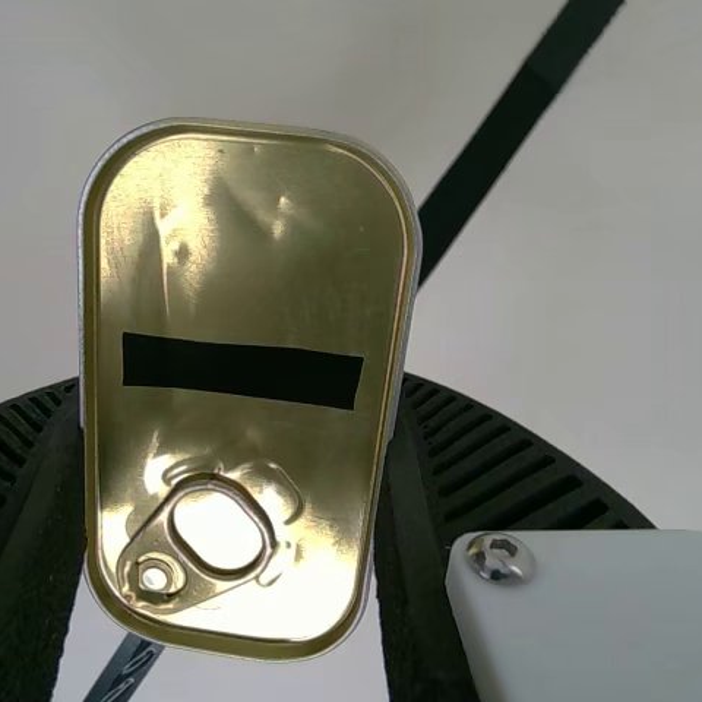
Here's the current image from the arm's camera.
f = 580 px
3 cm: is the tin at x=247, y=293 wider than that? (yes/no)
yes
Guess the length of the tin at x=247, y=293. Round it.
about 9 cm
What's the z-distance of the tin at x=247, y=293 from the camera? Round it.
about 9 cm
